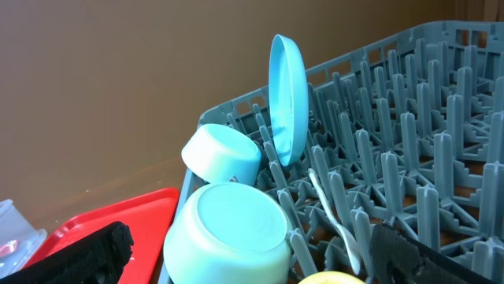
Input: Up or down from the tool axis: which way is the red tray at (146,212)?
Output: down
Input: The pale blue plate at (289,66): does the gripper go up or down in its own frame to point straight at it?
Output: up
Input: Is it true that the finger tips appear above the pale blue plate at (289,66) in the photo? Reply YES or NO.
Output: NO
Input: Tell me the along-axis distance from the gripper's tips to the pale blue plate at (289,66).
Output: about 23.3 cm
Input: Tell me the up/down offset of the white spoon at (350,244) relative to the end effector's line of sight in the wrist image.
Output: down by 11.0 cm
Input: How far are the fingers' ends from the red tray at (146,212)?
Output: about 43.8 cm
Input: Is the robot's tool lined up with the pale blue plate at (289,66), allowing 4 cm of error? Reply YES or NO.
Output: NO
